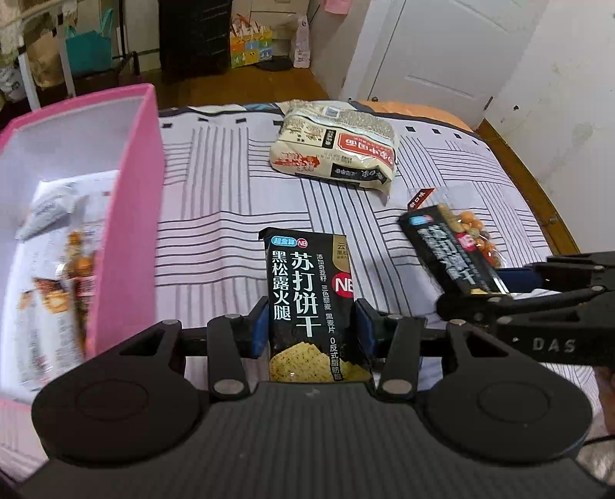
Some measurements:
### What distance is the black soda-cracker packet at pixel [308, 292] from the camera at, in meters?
0.142 meters.

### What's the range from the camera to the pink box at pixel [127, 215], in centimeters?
15.6 centimeters.

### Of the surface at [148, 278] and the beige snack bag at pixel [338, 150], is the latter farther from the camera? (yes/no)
Yes.

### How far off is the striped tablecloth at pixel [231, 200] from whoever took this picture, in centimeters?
27.2 centimeters.

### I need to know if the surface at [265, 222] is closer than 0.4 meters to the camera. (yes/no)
Yes.

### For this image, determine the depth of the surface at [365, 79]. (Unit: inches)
43.3 inches.

